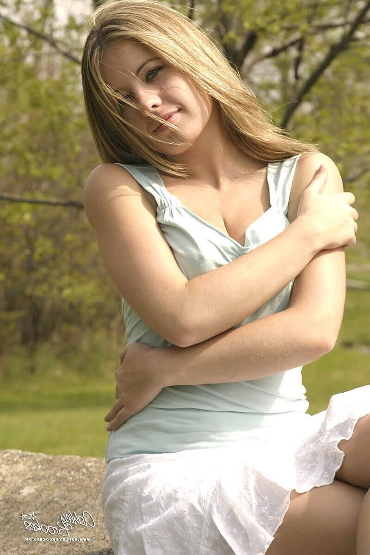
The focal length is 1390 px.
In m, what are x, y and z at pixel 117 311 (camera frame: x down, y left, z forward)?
(0.48, 0.94, 19.52)

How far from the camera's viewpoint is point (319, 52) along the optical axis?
1366 centimetres

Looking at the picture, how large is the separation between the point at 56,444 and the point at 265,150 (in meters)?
7.93

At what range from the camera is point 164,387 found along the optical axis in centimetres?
366

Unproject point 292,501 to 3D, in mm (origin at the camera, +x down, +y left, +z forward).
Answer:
(486, -234, 3021)

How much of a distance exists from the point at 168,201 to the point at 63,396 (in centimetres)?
1335

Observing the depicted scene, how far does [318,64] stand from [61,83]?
2.72m

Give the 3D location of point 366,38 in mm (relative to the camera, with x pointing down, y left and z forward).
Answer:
(-2212, -1681, 12875)

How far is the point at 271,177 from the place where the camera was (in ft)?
13.6

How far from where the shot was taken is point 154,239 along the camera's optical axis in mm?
3631

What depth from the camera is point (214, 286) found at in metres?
3.42

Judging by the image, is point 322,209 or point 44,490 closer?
point 322,209

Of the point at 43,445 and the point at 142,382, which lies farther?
the point at 43,445

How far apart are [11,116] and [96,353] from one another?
12.5 ft

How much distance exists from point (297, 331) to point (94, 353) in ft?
51.2

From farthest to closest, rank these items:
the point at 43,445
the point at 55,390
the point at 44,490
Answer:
the point at 55,390 > the point at 43,445 > the point at 44,490

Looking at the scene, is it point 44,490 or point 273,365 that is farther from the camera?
point 44,490

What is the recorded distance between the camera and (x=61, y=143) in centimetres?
1733

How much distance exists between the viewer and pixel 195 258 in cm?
366

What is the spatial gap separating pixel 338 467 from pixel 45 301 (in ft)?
52.2

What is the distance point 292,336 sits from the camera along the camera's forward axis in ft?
11.2

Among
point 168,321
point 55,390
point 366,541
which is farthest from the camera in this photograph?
point 55,390

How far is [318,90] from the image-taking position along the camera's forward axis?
14547mm
